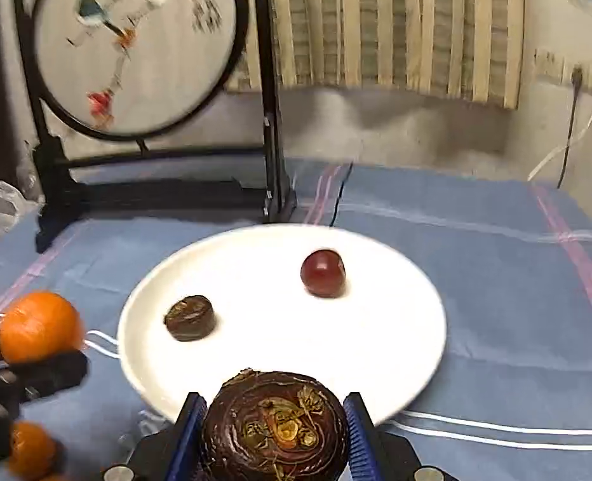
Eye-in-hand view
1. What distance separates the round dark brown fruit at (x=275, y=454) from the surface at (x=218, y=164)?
Best guess: 25 in.
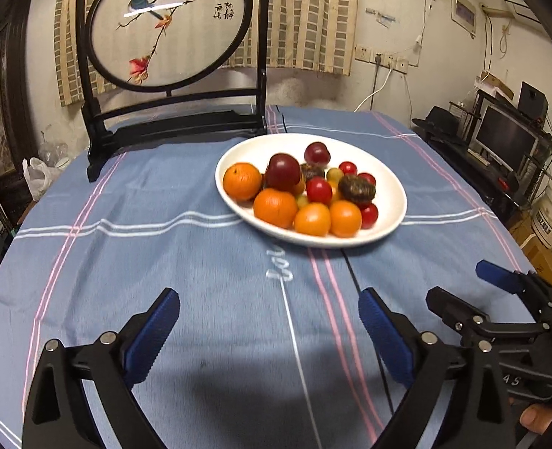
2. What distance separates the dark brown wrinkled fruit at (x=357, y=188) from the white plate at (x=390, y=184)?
Best guess: 5 in.
